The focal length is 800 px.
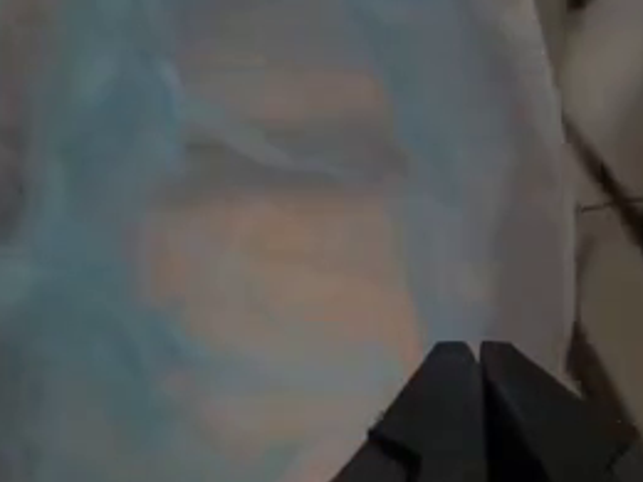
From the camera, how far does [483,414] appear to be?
0.273ft

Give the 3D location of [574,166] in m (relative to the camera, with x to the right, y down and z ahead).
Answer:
(0.660, -0.192, 2.034)

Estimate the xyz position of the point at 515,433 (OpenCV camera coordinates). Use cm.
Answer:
(1.9, 1.9, 7.7)

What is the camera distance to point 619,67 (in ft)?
7.968

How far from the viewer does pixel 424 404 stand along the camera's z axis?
0.272 feet

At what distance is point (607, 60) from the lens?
245.4 centimetres

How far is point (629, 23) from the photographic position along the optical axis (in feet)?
8.727

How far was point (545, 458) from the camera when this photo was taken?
6.9cm

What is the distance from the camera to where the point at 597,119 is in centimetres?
220.1

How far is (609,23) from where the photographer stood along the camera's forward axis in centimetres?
263.2

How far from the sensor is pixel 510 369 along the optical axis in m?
0.092

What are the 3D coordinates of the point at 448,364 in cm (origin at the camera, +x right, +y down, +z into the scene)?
(1.5, 1.5, 9.5)
